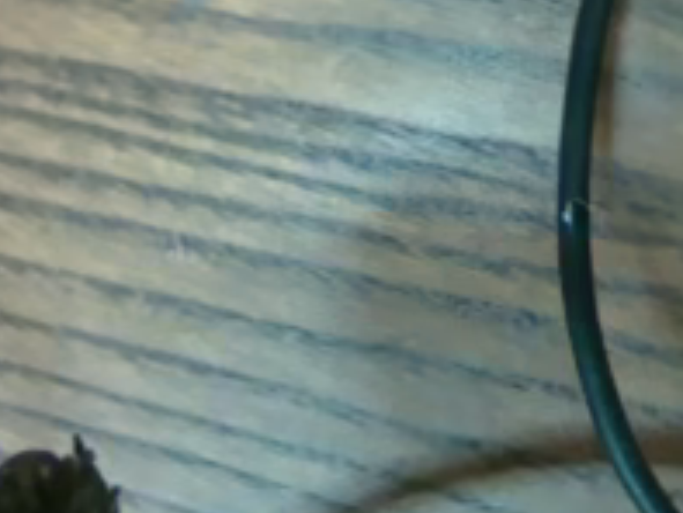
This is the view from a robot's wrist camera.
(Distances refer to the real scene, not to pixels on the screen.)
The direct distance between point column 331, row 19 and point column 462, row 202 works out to 3.1 centimeters.
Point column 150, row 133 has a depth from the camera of 16.3 centimeters.
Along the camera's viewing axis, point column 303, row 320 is 16.2 centimeters out.
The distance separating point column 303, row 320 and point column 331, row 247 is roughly 1.1 centimeters.
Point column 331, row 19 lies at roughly 15.3 centimeters from the camera.
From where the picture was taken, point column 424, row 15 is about 14.9 centimeters away.
